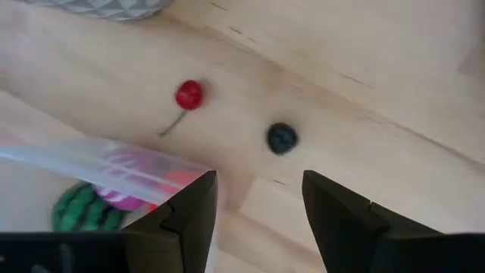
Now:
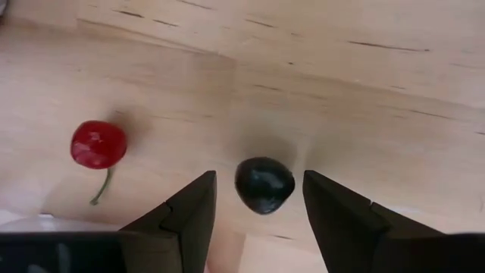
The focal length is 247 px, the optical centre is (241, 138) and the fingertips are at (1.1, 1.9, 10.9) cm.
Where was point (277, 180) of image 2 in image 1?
[289, 135]
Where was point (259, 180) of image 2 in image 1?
[279, 134]
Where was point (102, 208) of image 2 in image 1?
[163, 140]
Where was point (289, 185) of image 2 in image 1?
[295, 139]
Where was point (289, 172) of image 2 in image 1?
[295, 133]
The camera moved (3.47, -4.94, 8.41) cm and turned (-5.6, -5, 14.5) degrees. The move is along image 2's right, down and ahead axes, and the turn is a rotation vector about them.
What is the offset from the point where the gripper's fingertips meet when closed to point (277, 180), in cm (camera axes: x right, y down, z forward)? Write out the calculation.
Same point in image 1: (289, 135)
Lens distortion: small
Corrected for the turn = (289, 135) rotated by (5.6, 5, -14.5) degrees = (307, 96)
Shift in y = 96 - 180 = -84 px
Pixels from centre = 96 - 138 = -42 px
Depth = (focal length * move down - pixels from centre * move ahead) / shift = (247 * (-4.94) - (-42) * 8.41) / (-84) = (-1220.18 - (-353.22)) / (-84) = -866.96 / (-84) = 10.3 cm
Right of the camera = (x - centre x) * depth / focal length = (277 - 241) * 10.3 / 247 = 1.5 cm
Down from the camera = (y - centre y) * depth / focal length = (180 - 138) * 10.3 / 247 = 1.8 cm
From the fingertips = (right, down, depth) - fingertips = (1.5, 1.8, 10.3) - (1.1, 1.9, 10.9) = (0.4, -0.1, -0.6) cm
Between the fingers? yes
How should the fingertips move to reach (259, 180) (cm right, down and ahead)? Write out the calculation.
Same point in image 1: (279, 134)
Lens distortion: small
Corrected for the turn = (279, 134) rotated by (5.6, 5, -14.5) degrees = (296, 97)
Shift in y = 97 - 180 = -83 px
Pixels from centre = 97 - 138 = -41 px
Depth = (focal length * move down - pixels from centre * move ahead) / shift = (247 * (-4.94) - (-41) * 8.41) / (-83) = (-1220.18 - (-344.81)) / (-83) = -875.37 / (-83) = 10.5 cm
Right of the camera = (x - centre x) * depth / focal length = (259 - 241) * 10.5 / 247 = 0.8 cm
Down from the camera = (y - centre y) * depth / focal length = (180 - 138) * 10.5 / 247 = 1.8 cm
From the fingertips = (right, down, depth) - fingertips = (0.8, 1.8, 10.5) - (1.1, 1.9, 10.9) = (-0.3, -0.1, -0.4) cm
Between the fingers? yes
